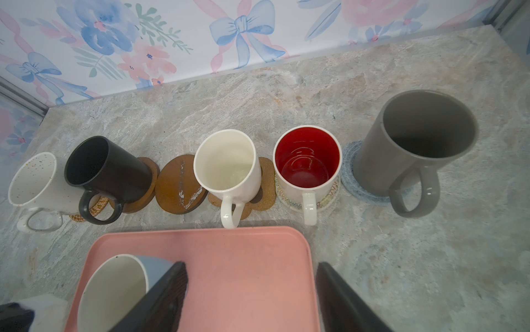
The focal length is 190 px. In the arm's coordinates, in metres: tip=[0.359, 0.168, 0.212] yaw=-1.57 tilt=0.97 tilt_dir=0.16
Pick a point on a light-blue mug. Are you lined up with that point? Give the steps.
Light-blue mug: at (115, 287)
Where the gripper would land, going straight down: (283, 272)
Offset right in the image: about -0.200 m
Offset up in the image: about -0.018 m
Image right, in the arm's axes = (cos(yaw), sin(yaw)) = (cos(-1.57), sin(-1.57)) = (0.001, -1.000)
Image up, in the arm's axes = (-sin(yaw), cos(yaw)) = (1.000, 0.001)
Move = offset right * image right + offset up * image up = -0.200 * (0.001, -1.000) + (-0.018) * (1.000, 0.001) = (-0.018, 0.200) m
Goal = tip + move = (0.359, 0.168) + (-0.018, 0.200) = (0.341, 0.368) m
Distance to move = sqrt((-0.018)^2 + 0.200^2) = 0.201 m
Lined up (within 0.02 m)? 0.201 >= 0.02, so no
